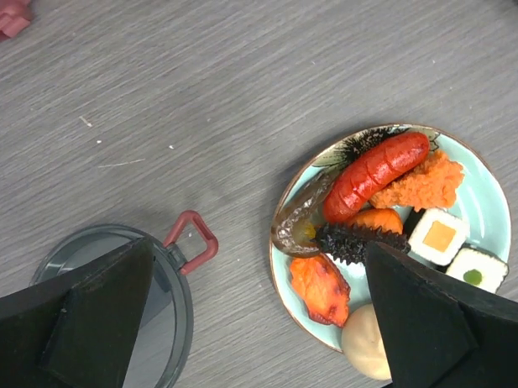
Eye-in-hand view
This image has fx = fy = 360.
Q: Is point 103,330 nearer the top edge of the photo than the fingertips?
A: No
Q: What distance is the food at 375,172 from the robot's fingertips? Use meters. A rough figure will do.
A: 0.15 m
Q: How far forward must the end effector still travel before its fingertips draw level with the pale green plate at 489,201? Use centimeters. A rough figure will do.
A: 11 cm
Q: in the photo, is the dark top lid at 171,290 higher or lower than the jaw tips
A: Lower
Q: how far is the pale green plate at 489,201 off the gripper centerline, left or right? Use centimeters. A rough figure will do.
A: Right 18 cm
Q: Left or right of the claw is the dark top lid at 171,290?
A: Left
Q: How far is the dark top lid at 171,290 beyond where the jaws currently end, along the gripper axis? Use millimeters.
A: 35 mm
